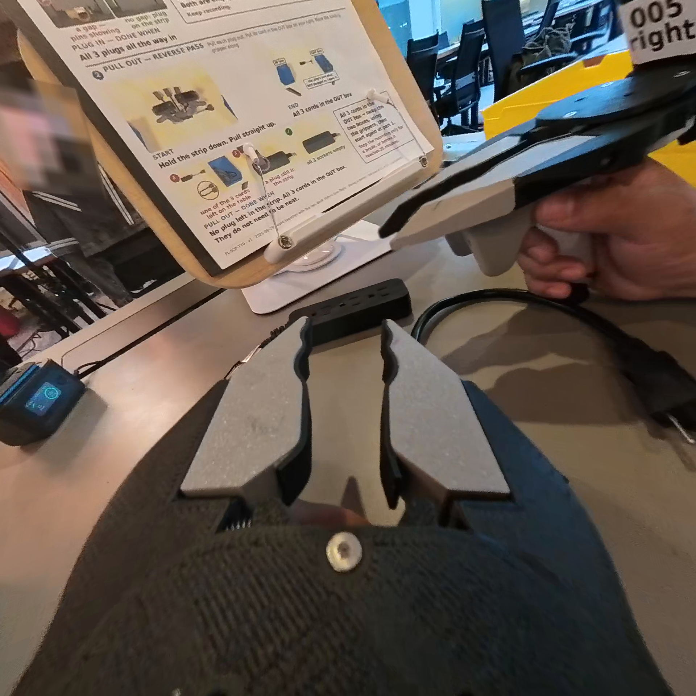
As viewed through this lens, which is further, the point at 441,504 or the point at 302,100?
the point at 302,100

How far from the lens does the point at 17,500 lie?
246 mm

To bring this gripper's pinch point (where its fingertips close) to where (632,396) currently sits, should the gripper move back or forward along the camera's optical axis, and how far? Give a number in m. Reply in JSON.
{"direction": "forward", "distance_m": 0.019}

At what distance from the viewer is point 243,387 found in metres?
0.091

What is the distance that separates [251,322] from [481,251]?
0.878 feet

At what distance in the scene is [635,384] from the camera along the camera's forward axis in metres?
0.164

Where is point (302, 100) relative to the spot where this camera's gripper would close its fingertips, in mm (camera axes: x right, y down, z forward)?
(-43, -224, 128)

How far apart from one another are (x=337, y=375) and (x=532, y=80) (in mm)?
2115

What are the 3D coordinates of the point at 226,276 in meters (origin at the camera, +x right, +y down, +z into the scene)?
(-0.103, -0.061, 0.247)

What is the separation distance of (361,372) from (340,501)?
0.332 ft

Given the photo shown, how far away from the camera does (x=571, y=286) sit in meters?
0.203

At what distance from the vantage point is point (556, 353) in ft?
0.677

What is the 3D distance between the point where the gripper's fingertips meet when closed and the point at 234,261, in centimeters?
14.2

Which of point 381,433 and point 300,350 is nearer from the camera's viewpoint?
point 381,433

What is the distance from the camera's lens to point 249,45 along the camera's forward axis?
0.262 metres

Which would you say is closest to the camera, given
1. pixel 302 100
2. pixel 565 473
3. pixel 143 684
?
pixel 143 684

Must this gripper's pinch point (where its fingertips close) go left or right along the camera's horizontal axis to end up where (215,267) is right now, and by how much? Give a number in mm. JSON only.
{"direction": "left", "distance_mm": 107}

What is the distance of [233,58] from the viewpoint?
255mm

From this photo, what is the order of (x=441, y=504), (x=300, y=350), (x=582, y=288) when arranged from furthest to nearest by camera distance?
(x=582, y=288)
(x=300, y=350)
(x=441, y=504)

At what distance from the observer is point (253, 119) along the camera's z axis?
0.261 metres

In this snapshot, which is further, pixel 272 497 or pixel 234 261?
pixel 234 261

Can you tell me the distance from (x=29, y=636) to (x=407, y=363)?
10.51 inches

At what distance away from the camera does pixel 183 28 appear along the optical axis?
24.0cm

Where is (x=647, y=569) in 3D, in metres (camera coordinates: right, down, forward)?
(0.124, 0.091, 0.121)

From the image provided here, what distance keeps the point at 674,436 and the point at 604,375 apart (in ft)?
0.149

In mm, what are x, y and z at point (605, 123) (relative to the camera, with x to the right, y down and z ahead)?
(125, -109, 142)

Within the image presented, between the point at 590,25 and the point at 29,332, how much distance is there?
7021 millimetres
